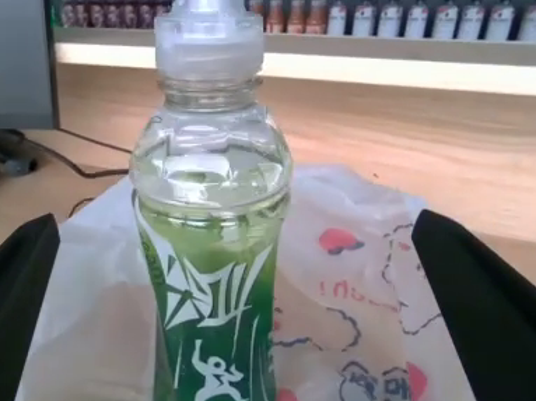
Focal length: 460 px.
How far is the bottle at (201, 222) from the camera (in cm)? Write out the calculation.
Actual size: about 6.3 cm
Opposite edges: (136, 218), (280, 229)
Size in pixels = sqrt((280 - 136)^2 + (229 - 218)^2) = 144 px
Depth = focal length * actual size / size in pixels = 460 * 6.3 / 144 = 20.1 cm
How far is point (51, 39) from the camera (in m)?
0.482
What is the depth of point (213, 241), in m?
0.192
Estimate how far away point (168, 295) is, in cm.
22.0
